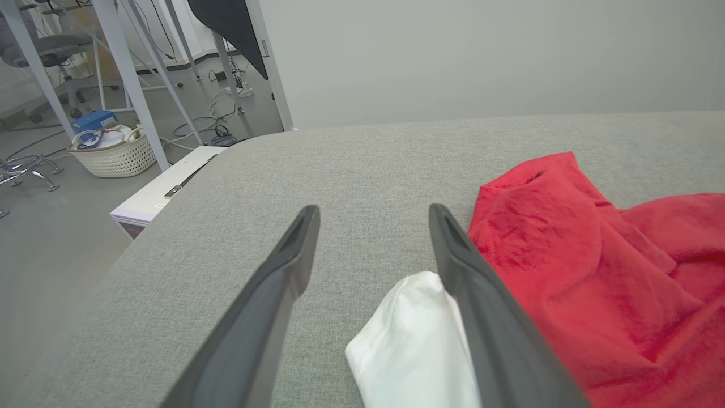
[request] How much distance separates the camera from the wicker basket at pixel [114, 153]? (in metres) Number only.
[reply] 1.054
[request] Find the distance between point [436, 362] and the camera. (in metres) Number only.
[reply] 0.156
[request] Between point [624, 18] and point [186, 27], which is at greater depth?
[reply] point [186, 27]
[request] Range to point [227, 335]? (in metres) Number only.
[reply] 0.058
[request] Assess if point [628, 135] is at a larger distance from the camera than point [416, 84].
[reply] No
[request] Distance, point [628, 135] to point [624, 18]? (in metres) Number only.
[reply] 0.350
